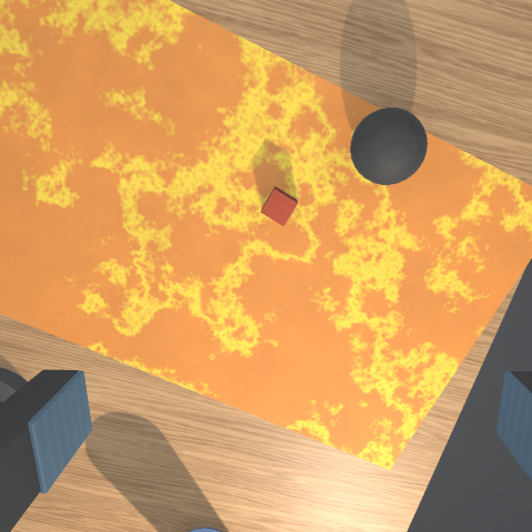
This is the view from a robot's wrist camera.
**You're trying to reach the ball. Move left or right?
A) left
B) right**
B)

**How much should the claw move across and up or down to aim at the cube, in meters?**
0.009 m to the left, 0.014 m up

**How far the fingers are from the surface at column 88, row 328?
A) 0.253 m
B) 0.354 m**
B)

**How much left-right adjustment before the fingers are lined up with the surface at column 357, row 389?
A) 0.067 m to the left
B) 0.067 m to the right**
B)

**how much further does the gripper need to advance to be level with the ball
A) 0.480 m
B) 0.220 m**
B)

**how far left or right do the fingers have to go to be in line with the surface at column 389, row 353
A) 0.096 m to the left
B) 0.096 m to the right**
B)

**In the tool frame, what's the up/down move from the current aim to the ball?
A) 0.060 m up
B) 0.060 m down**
A)

